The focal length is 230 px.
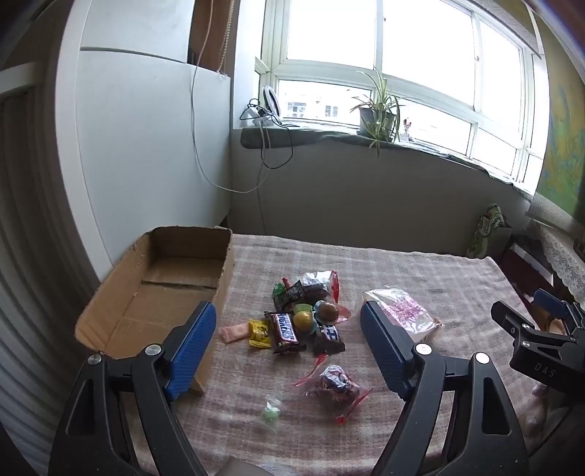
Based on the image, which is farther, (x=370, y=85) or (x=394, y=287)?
(x=370, y=85)

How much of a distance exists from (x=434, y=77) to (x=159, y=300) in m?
1.973

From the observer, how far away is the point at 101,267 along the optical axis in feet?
0.792

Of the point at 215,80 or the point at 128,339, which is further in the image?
the point at 215,80

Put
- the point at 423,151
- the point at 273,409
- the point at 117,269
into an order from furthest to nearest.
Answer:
the point at 423,151, the point at 117,269, the point at 273,409

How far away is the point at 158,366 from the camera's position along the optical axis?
0.065 meters

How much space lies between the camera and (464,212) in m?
0.766

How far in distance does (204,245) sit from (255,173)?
48.6 cm

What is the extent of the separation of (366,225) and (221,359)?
2.455 ft

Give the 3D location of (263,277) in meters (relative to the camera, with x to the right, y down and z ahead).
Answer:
(-0.040, 0.057, 0.367)

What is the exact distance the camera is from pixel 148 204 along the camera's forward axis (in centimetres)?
36.2

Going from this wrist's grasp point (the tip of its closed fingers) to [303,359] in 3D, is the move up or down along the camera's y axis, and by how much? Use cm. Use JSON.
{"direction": "down", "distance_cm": 10.3}

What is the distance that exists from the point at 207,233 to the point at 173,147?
22.3cm

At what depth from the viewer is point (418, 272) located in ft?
1.283

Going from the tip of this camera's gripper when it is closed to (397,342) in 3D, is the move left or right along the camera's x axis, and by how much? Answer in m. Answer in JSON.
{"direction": "right", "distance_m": 0.044}

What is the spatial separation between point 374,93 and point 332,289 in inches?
58.62

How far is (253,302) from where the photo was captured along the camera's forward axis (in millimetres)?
321

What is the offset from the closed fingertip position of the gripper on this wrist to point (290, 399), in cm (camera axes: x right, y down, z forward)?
(0.3, 13.0, 6.7)

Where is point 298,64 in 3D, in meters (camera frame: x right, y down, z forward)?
(0.064, -1.159, 1.118)

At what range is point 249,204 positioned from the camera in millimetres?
859

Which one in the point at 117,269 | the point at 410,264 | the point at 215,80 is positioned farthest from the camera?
the point at 215,80

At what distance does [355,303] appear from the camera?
1.071 ft

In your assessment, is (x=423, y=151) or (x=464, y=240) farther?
(x=464, y=240)

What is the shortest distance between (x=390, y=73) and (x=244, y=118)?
1178 mm

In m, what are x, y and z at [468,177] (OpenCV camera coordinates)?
(0.760, -0.276, 0.692)

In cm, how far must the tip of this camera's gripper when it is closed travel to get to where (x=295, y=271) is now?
25.3

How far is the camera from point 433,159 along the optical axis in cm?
68.6
